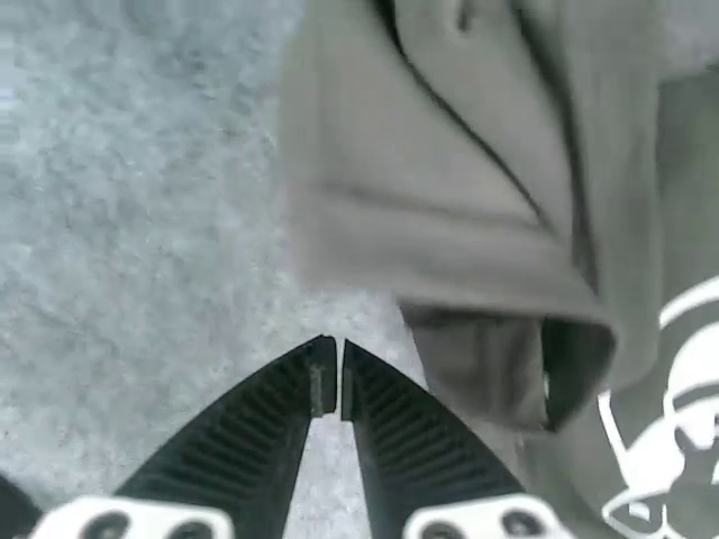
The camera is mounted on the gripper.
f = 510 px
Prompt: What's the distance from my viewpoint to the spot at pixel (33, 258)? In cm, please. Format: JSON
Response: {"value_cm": 15.5}

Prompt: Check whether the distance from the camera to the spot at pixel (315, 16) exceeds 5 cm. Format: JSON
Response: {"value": true}

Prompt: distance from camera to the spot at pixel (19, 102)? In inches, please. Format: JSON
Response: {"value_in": 5.1}

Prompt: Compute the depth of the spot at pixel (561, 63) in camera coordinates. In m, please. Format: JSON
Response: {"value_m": 0.114}

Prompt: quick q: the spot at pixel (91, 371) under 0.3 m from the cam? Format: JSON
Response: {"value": true}

